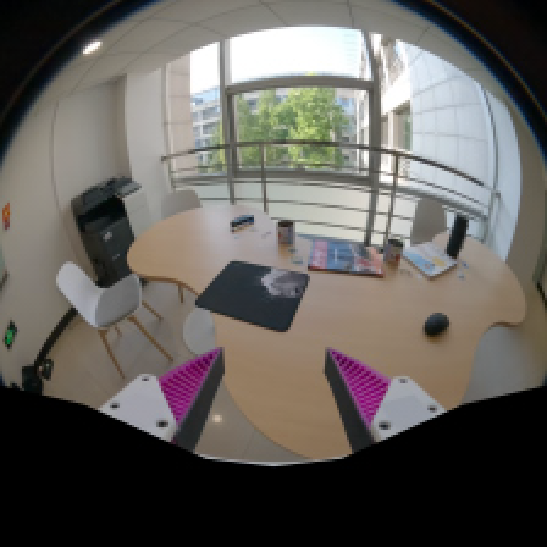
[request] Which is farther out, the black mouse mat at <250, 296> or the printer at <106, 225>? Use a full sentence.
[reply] Out of the black mouse mat at <250, 296> and the printer at <106, 225>, the one further from the camera is the printer.
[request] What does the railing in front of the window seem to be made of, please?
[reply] The railing seems to be made of metal.
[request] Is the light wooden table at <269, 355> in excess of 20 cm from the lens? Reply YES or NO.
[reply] YES
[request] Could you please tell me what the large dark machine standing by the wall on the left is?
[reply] A printer or copier
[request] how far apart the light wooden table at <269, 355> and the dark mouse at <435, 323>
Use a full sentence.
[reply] A straight line from the light wooden table at <269, 355> to the dark mouse at <435, 323> would be 46 cm long.
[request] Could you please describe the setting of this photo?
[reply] It looks like an office or meeting room with a big window.
